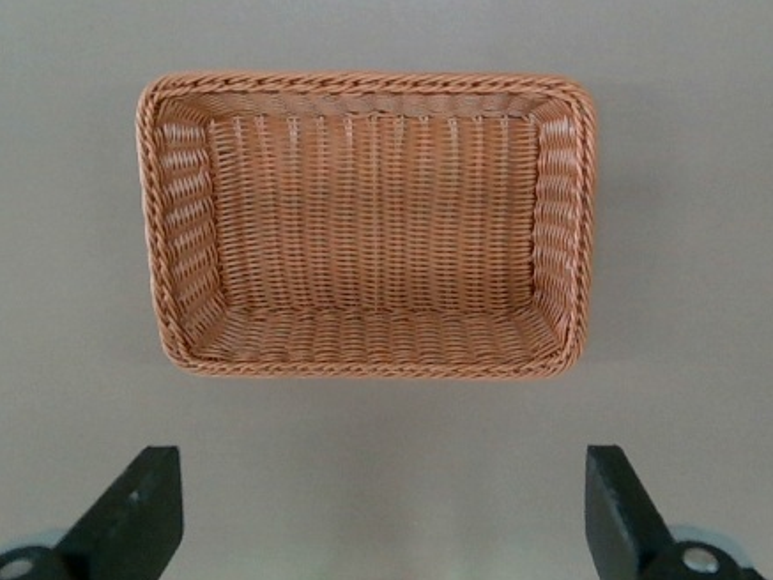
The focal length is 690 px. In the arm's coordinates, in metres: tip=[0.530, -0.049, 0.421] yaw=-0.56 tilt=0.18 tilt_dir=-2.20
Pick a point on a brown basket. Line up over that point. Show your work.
Brown basket: pixel (354, 225)
Going straight down, the gripper lands at: (421, 144)
Offset right in the picture ≈ -0.059 m
Offset up in the picture ≈ -0.069 m
Picture right, in the arm's axes = (cos(yaw), sin(yaw)) = (cos(-0.56), sin(-0.56)) = (0.847, -0.531)
Picture up, in the arm's axes = (-sin(yaw), cos(yaw)) = (0.531, 0.847)
Move = offset right × picture right + offset up × picture up = -0.059 × (0.847, -0.531) + (-0.069) × (0.531, 0.847) = (-0.087, -0.027) m
New position = tip + move = (0.530, -0.049) + (-0.087, -0.027) = (0.443, -0.076) m
Length of the move = √((-0.087)² + (-0.027)²) = 0.091 m
Lined up before the move (within 0.02 m)? 0.091 ≥ 0.02, so no
